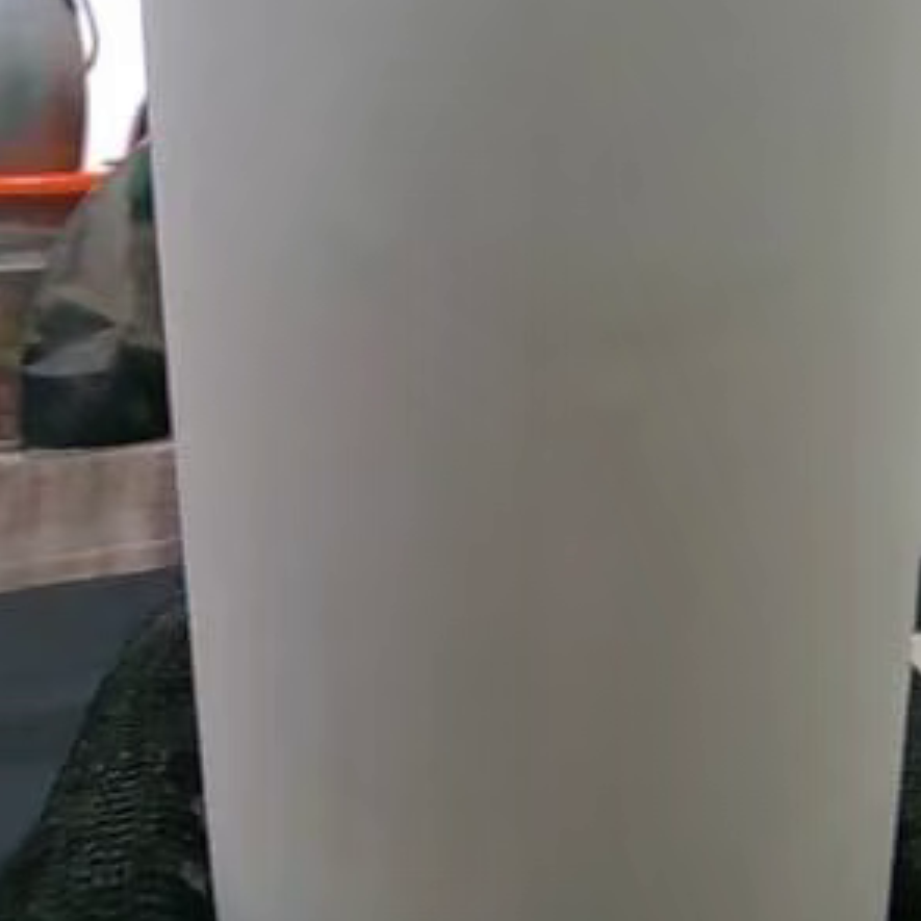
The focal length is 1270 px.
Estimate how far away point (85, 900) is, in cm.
6.0
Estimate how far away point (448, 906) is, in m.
0.054
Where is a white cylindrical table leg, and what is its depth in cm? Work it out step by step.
Position in the image: (551, 557)
Endpoints: (192, 590), (913, 590)
Apparent size = 913 − 192 = 721 px
True size ≈ 3.4 cm
Distance from the camera = focal length × true size ÷ apparent size = 1270 × 3.4 ÷ 721 = 6.0 cm
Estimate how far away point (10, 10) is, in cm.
118.2
